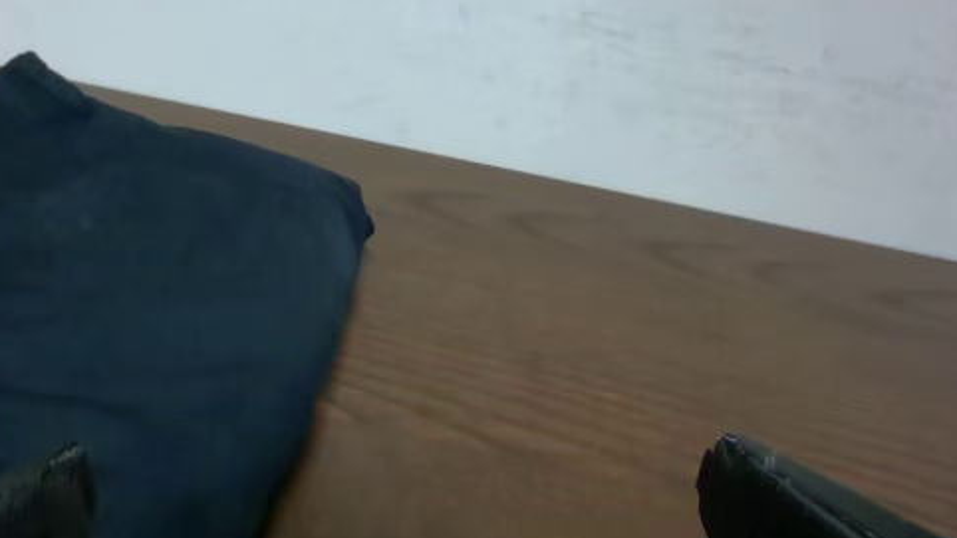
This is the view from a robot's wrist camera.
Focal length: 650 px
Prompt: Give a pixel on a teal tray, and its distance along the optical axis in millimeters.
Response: not visible

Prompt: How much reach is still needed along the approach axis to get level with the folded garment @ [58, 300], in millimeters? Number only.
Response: 150

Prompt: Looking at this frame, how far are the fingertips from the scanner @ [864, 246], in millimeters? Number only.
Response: not in frame

